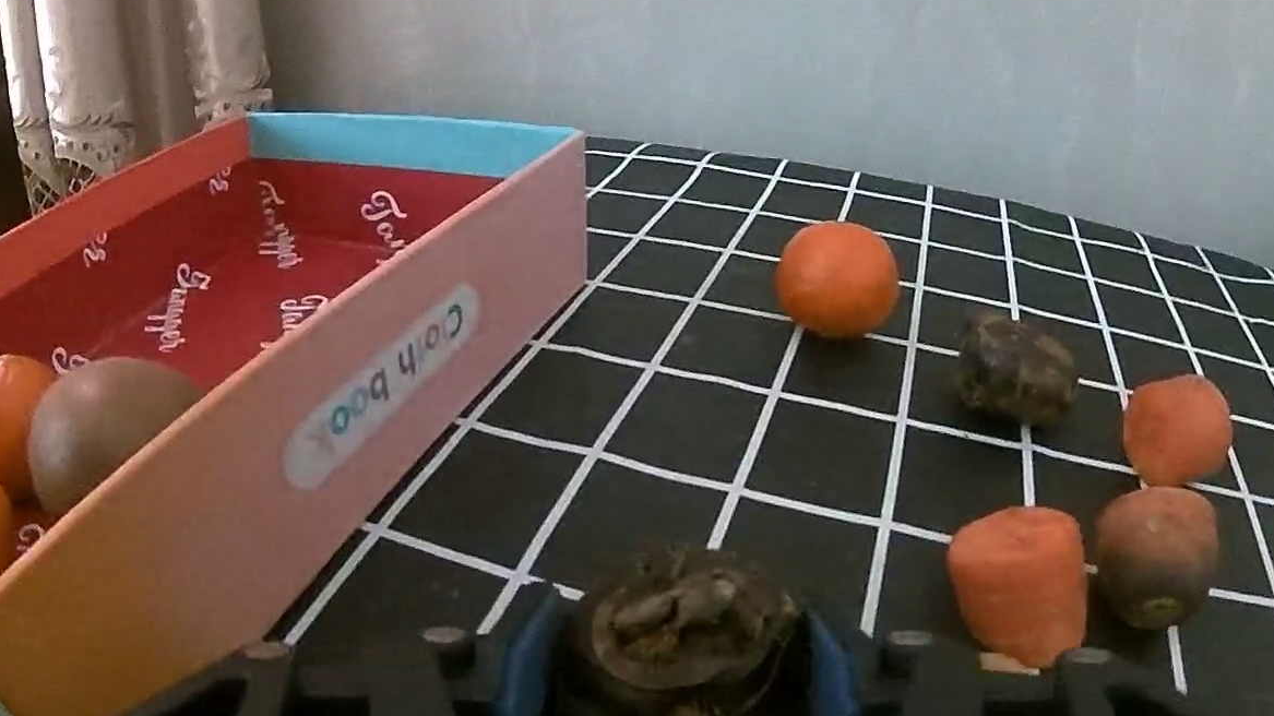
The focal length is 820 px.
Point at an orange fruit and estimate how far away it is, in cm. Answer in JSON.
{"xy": [838, 267], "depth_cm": 25.0}
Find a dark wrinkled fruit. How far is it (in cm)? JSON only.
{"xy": [1014, 371], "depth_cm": 21.6}
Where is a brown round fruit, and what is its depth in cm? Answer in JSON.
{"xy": [1154, 534], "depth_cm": 15.6}
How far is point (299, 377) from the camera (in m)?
0.151
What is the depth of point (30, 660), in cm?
9.3
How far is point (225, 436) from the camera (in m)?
0.134
